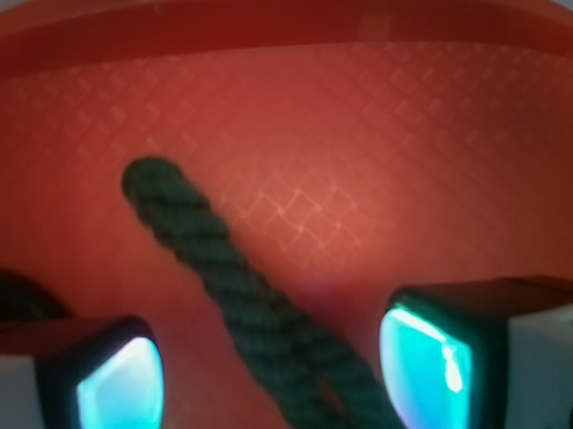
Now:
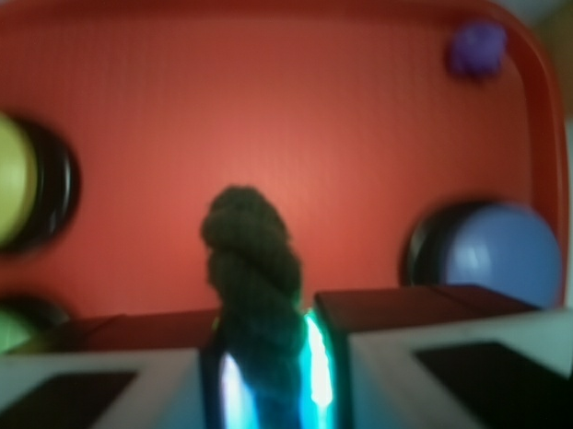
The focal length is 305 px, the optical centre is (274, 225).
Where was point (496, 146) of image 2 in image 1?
out of view
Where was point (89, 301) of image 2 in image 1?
out of view
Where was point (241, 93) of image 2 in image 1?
[363, 219]
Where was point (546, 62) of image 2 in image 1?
out of view
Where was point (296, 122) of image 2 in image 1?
[458, 257]
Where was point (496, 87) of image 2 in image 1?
out of view
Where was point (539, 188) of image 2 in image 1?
out of view
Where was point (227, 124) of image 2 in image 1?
[344, 278]
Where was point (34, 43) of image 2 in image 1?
out of view
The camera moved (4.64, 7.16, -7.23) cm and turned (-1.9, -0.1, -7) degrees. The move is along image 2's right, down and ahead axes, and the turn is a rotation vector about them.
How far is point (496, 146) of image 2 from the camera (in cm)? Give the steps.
In image 1: out of view, so can't triangulate
Depth ~ 17.4 cm
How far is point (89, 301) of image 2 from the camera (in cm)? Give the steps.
In image 1: out of view, so can't triangulate
Depth ~ 16.7 cm
